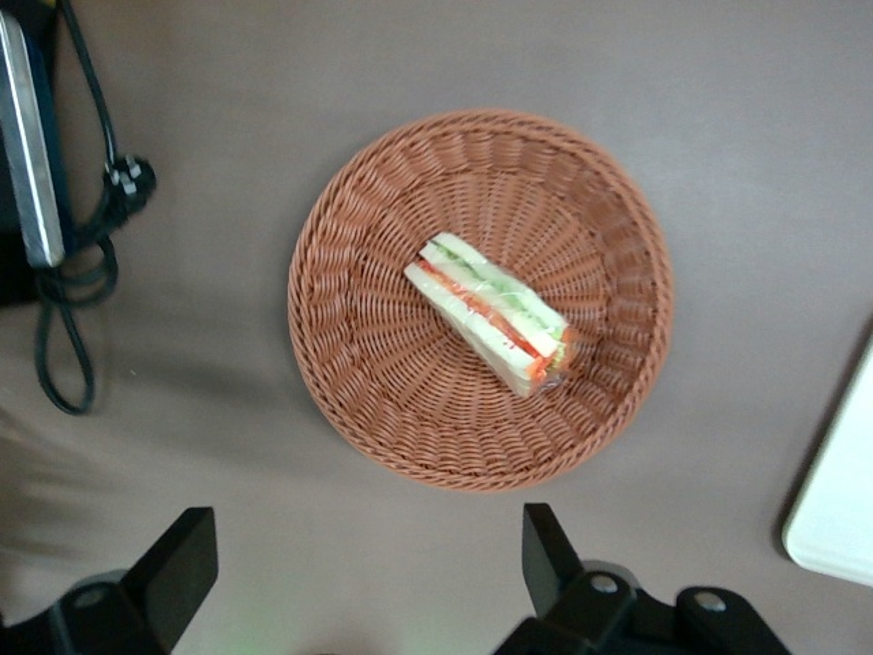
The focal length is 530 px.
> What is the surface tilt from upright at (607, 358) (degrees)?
33
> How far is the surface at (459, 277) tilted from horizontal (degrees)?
50
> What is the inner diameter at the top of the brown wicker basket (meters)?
0.27
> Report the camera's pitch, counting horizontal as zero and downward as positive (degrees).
79
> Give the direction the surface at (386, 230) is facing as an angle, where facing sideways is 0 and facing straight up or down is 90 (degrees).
89
